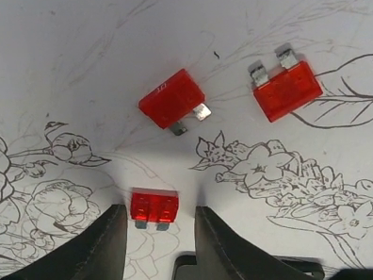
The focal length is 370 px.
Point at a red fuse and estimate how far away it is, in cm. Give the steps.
Pixel: (155, 207)
Opposite edges: (130, 207), (177, 211)
Apparent size = √((177 - 130)² + (211 - 207)²) = 47 px
True size ≈ 1.9 cm
Depth = focal length · true size / apparent size = 370 · 1.9 / 47 = 15.0 cm
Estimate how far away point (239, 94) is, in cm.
12.2
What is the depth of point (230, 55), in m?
0.114
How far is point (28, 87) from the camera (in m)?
0.119
